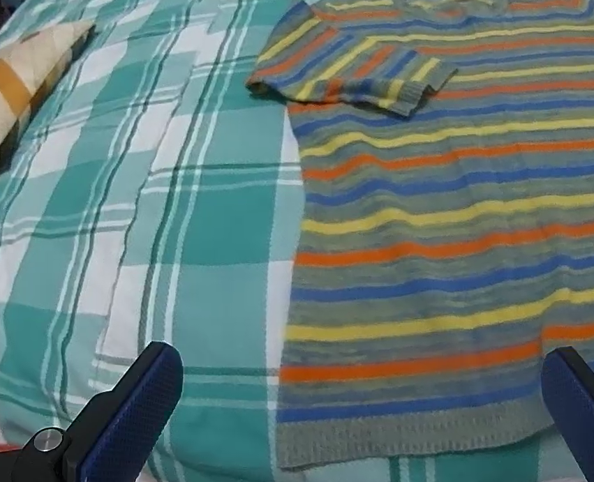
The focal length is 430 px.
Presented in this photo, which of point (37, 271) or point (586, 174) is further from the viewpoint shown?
point (37, 271)

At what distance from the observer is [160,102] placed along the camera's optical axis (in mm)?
461

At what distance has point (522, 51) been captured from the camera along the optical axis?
0.375 metres

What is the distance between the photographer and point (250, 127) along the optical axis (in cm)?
39.5

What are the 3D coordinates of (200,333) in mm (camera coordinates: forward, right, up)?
(292, -68, -64)

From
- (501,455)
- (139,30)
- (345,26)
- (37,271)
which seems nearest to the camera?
(501,455)

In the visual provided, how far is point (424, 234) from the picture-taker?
28.8 centimetres

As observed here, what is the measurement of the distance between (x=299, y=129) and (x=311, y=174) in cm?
5.7

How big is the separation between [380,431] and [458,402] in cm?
5.0

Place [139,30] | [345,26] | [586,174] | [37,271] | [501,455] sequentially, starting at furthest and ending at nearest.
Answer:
[139,30], [345,26], [37,271], [586,174], [501,455]

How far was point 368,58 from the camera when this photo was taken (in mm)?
403

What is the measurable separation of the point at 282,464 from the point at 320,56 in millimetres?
370

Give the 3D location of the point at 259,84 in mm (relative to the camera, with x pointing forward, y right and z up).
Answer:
(416, -41, 156)

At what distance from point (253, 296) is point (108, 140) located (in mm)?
277

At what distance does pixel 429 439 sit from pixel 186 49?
522 millimetres

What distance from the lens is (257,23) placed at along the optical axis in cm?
51.8

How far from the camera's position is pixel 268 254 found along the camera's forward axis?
1.029ft

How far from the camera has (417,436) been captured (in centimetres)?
23.4

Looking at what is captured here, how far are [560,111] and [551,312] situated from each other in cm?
19.8

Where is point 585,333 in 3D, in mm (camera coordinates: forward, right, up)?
(225, 179, -61)

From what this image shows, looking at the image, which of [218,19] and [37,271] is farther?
[218,19]

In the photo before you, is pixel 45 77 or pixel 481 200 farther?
pixel 45 77

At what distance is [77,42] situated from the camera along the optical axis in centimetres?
60.5
